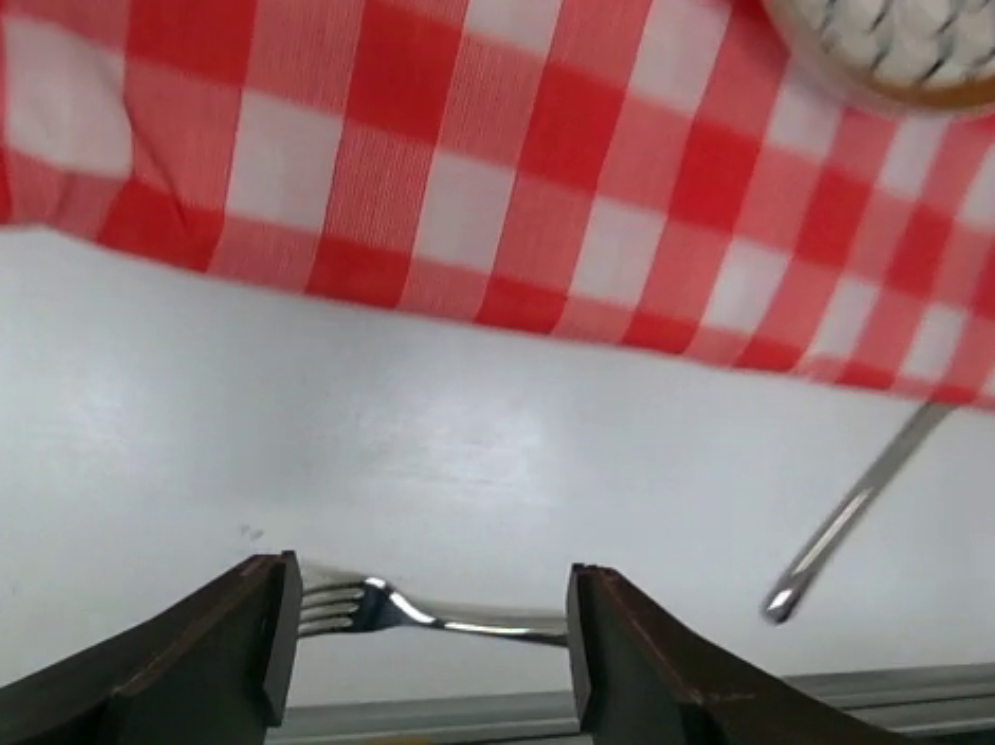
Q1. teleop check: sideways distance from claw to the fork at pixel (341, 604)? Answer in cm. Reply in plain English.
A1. Laterally, the fork at pixel (341, 604) lies away from the gripper tips by 4.1 centimeters left.

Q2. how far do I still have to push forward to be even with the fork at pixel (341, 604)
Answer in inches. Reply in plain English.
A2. The remaining forward travel before the fingers are even with the fork at pixel (341, 604) is 3.4 inches.

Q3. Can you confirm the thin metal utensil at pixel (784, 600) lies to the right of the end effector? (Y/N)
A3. Y

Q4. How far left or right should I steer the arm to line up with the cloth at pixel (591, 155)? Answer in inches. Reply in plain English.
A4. The left-right offset of the cloth at pixel (591, 155) with respect to the end effector is 1.8 inches right.

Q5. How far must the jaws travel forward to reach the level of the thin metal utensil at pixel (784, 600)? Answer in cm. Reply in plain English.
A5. The axial distance from the jaws to the thin metal utensil at pixel (784, 600) is 14.1 centimeters.

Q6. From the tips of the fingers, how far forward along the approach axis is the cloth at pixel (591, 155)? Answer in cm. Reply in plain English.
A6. Counting only the direction the gripper points, the cloth at pixel (591, 155) is ahead of the jaw tips by 16.5 centimeters.

